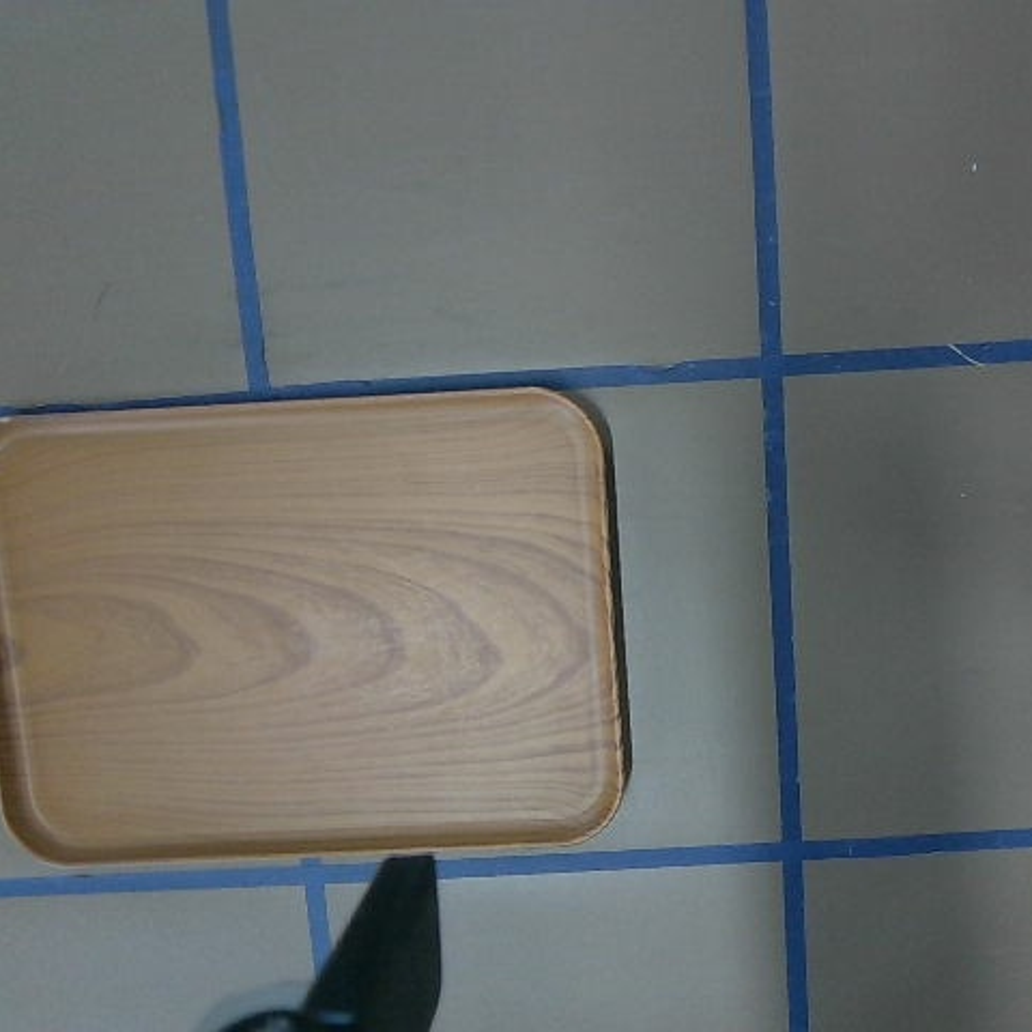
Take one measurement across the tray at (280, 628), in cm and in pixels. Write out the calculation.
Physical size ≈ 22.7 cm
Edge pixels: (282, 402), (305, 855)
Apparent size = √((305 - 282)² + (855 - 402)²) = 454 px
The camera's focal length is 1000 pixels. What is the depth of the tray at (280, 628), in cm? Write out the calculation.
Depth = focal length × physical size / apparent size = 1000 × 22.7 / 454 = 50.0 cm
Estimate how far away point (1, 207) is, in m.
0.47
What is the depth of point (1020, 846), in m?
0.50
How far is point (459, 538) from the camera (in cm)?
48.1
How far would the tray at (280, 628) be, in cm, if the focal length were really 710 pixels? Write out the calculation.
Depth = focal length × physical size / apparent size = 710 × 22.7 / 454 = 35.5 cm
